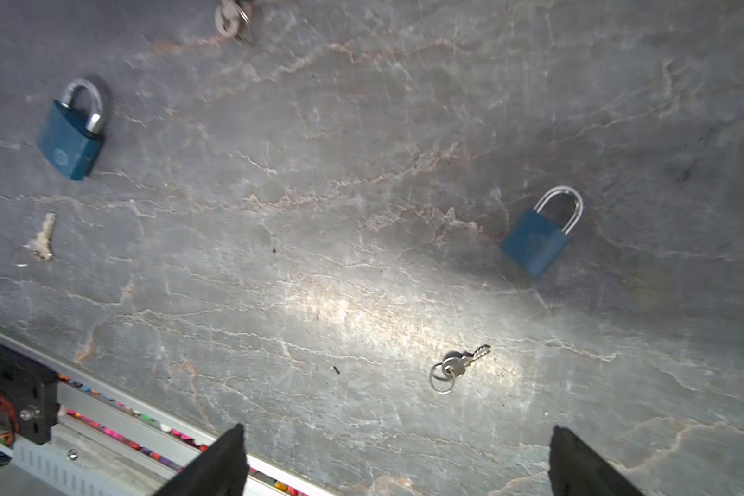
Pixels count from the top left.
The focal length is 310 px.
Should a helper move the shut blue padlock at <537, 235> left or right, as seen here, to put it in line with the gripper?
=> left
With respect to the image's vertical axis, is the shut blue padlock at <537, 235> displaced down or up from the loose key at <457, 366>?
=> up
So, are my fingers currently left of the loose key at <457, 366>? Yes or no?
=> yes
